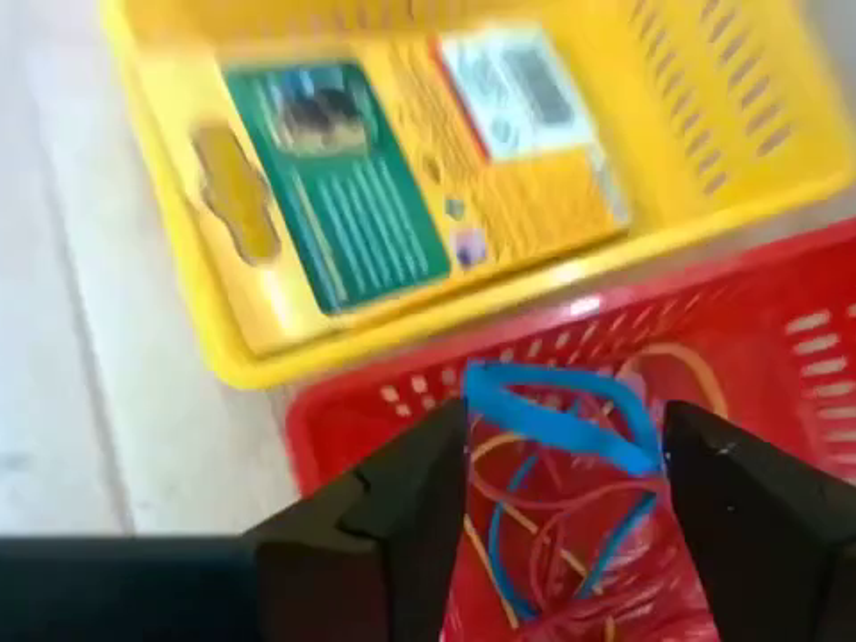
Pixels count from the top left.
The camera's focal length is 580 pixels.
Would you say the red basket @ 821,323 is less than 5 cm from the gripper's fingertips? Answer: No.
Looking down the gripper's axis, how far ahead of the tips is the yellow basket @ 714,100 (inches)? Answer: 3.4 in or so.
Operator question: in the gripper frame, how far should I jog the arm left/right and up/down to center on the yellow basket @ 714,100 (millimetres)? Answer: It's 48 mm to the right and 57 mm up.
